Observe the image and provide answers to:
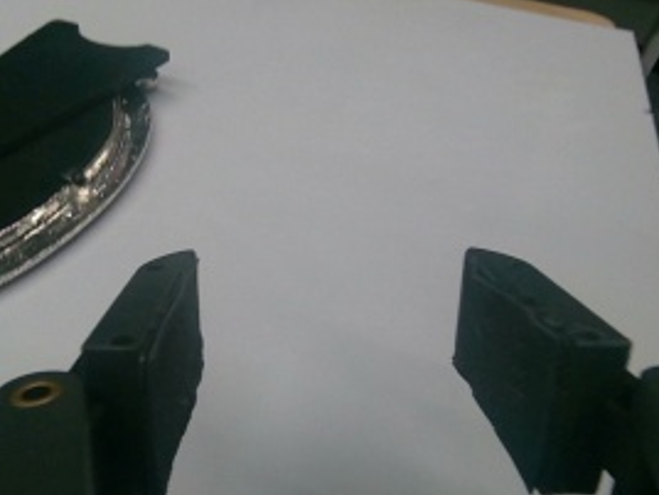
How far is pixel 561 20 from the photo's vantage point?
423mm

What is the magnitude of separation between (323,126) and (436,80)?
3.64 inches

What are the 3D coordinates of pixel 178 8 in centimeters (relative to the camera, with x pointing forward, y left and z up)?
(34.0, 9.8, 15.4)

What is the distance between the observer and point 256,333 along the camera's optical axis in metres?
0.164

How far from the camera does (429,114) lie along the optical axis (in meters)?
0.283

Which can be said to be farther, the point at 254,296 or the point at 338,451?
the point at 254,296

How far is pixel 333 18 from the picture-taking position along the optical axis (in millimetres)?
360

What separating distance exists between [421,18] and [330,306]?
0.283m

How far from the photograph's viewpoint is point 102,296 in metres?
0.165

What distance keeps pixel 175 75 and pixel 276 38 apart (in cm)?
7.9

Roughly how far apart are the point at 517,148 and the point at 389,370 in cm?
15.7

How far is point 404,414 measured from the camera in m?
0.152

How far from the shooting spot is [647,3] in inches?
62.89

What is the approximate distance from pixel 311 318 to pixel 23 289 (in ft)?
0.303

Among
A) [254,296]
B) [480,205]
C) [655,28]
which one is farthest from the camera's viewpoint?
[655,28]

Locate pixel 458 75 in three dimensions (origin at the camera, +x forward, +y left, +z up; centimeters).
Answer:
(32.4, -7.5, 10.1)

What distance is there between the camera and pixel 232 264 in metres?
0.184

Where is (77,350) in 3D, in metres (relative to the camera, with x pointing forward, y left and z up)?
(0.149, 0.073, -0.030)

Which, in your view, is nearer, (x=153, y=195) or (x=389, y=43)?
(x=153, y=195)

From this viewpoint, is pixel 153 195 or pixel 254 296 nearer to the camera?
pixel 254 296

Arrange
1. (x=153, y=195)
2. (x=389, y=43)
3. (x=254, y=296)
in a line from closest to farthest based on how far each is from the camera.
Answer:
(x=254, y=296)
(x=153, y=195)
(x=389, y=43)

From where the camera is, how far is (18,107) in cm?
21.0

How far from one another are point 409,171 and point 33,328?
0.164m
